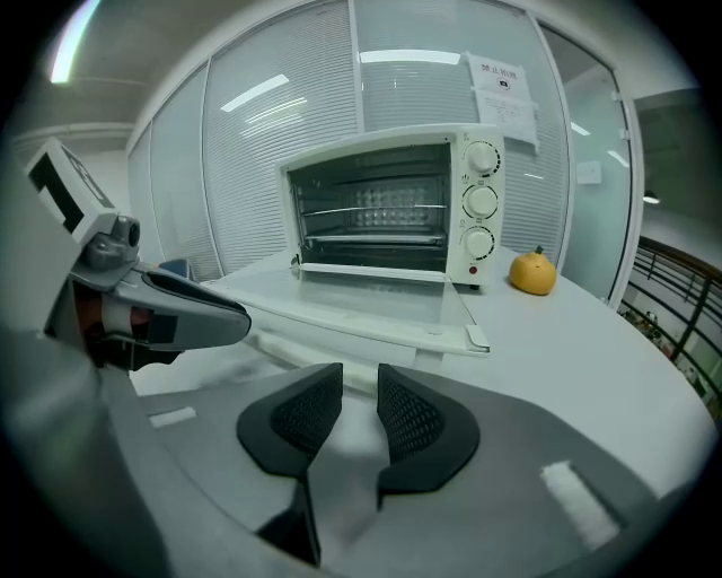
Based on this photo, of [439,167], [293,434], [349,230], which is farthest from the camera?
[349,230]

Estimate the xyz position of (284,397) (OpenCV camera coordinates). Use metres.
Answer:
(-0.032, 0.049, 0.060)

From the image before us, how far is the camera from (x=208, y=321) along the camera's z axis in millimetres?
87

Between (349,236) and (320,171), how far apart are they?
168 millimetres

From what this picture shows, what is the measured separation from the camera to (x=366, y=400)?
0.127 metres

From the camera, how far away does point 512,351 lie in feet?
0.481

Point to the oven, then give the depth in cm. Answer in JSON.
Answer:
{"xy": [389, 209], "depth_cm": 48.1}

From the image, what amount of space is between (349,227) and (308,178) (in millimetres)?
214

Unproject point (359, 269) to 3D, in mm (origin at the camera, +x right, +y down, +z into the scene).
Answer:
(-5, -27, 330)

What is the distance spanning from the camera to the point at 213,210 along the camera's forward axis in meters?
0.861

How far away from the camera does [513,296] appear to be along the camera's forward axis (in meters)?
0.246

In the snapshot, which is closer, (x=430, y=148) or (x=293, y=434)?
(x=293, y=434)

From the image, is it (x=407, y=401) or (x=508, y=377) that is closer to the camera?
(x=407, y=401)

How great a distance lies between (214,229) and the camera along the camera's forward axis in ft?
3.007

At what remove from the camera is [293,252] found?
0.371 meters

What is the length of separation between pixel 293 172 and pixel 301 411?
39.9 centimetres

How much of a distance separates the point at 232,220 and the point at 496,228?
1232mm

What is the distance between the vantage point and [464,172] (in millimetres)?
193
